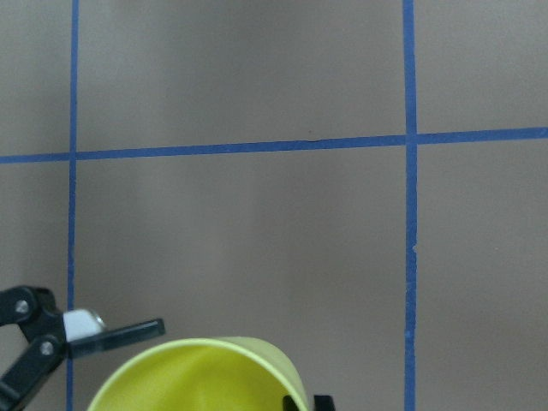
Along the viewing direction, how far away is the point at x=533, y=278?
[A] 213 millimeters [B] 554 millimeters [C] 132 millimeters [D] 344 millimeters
[D] 344 millimeters
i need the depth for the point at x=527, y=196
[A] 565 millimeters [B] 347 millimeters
[B] 347 millimeters
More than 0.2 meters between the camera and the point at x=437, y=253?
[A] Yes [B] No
[A] Yes
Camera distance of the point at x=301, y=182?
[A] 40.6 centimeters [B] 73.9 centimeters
[A] 40.6 centimeters
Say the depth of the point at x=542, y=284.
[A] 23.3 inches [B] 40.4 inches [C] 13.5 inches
[C] 13.5 inches
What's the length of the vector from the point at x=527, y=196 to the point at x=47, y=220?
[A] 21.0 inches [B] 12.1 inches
[A] 21.0 inches
